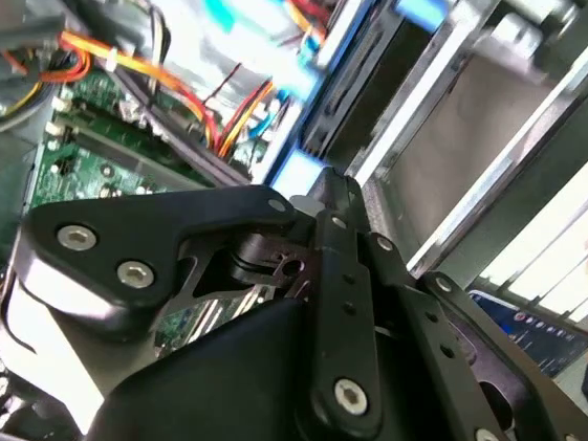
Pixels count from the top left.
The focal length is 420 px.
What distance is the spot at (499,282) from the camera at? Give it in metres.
I'd estimate 0.39 m.
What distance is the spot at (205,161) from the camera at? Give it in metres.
I'd estimate 0.26 m.
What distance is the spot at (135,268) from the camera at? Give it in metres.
I'd estimate 0.07 m.
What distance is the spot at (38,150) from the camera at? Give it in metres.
I'd estimate 0.34 m.
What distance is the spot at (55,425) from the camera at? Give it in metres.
I'd estimate 0.31 m.
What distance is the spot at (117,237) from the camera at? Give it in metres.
I'd estimate 0.08 m.
